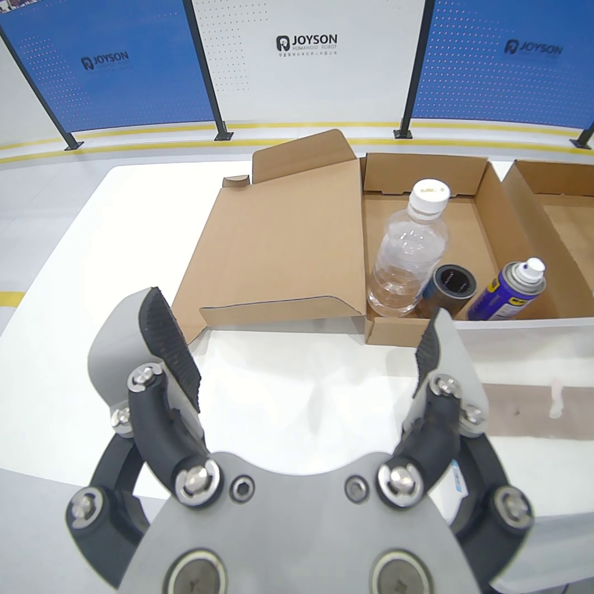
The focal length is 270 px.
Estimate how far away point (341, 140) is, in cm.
44.3
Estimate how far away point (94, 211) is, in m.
0.52
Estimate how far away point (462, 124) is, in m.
2.05
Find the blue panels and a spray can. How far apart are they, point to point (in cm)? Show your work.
Blue panels: at (106, 62), depth ~ 181.1 cm
Spray can: at (505, 292), depth ~ 28.4 cm
Difference in the image plane ~ 244.4 cm
Depth difference = 181.1 - 28.4 = 152.7 cm
Straight-line distance = sqrt(difference in the image plane**2 + depth difference**2) = sqrt(244.4**2 + 152.7**2) = 288.2 cm
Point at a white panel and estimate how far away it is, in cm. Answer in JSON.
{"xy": [307, 49], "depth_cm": 171.7}
